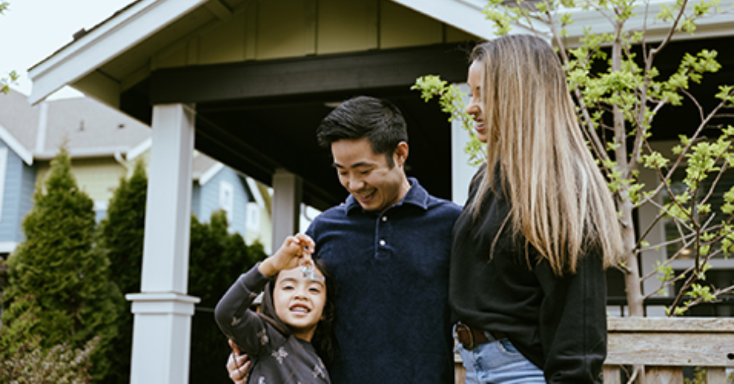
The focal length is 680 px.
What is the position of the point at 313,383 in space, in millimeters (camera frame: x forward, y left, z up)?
(1800, 142, -505)

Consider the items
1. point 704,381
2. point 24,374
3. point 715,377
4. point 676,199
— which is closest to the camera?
point 715,377

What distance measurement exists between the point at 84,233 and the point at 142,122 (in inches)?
103

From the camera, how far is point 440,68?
4410 mm

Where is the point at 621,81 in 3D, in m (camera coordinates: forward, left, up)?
(2.64, -0.99, 0.43)

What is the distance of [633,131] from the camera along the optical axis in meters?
3.06

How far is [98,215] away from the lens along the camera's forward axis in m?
15.2

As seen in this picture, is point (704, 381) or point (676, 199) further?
point (704, 381)

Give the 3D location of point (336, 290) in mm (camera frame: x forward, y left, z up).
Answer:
(1872, 83, -271)

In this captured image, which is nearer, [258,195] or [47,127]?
[47,127]

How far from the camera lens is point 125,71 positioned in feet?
17.0

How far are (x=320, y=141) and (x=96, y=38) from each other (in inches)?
129

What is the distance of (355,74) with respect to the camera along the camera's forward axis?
15.1 feet

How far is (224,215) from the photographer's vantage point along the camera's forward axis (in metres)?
10.3

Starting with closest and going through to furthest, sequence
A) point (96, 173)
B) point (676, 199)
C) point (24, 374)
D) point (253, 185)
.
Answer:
point (676, 199) → point (24, 374) → point (96, 173) → point (253, 185)

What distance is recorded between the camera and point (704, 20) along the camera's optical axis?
12.7 ft

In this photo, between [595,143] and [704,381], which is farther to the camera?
[704,381]

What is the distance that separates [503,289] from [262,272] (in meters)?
0.64

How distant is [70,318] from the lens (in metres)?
7.48

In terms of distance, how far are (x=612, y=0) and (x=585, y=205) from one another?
1.92 meters

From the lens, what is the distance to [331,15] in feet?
15.6

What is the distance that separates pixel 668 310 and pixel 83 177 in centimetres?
1462

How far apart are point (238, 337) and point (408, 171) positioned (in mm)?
6433
